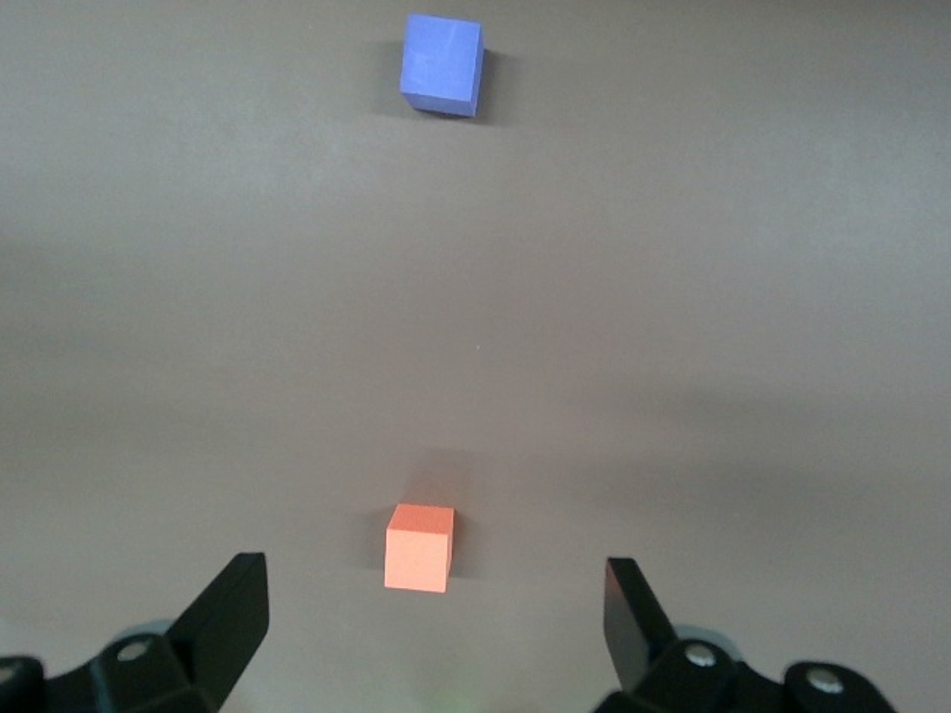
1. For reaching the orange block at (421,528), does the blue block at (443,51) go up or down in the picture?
Down
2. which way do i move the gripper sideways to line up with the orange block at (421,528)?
Left
